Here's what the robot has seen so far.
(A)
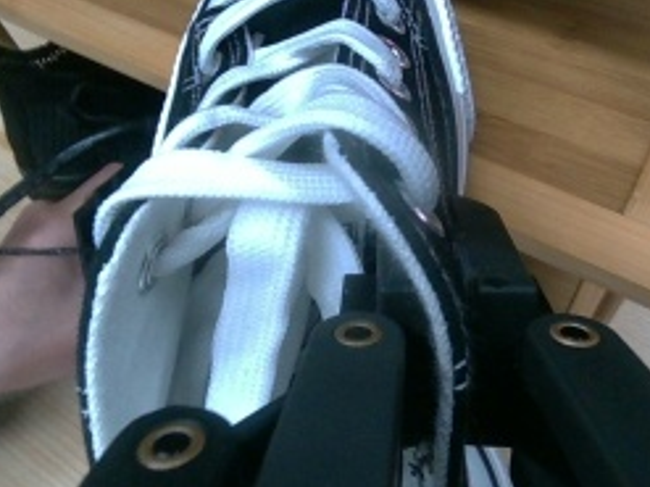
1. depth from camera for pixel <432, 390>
3.2 inches
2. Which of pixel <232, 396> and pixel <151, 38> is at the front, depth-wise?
Pixel <232, 396>
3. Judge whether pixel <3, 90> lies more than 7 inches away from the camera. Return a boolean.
True
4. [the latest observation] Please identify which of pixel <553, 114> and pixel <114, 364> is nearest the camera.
Pixel <114, 364>
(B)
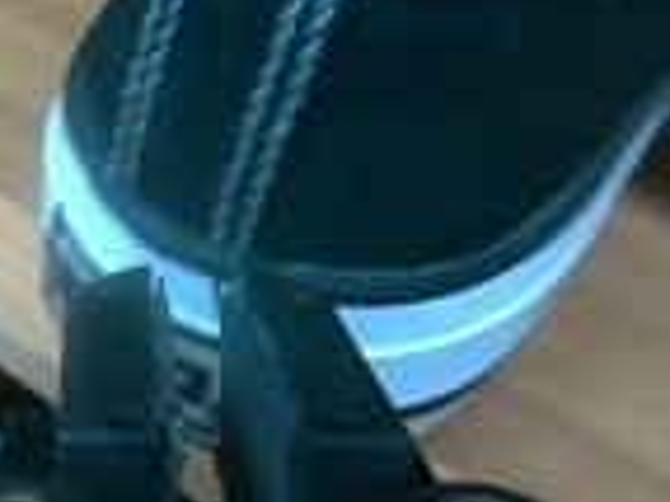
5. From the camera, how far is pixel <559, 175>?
4.9 inches
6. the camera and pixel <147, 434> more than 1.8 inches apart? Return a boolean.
True
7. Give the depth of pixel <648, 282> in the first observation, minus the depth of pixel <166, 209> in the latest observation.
1.8 inches
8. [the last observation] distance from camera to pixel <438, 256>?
4.8 inches
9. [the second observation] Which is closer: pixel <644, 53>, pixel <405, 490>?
Pixel <405, 490>
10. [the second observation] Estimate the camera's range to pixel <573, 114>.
4.8 inches
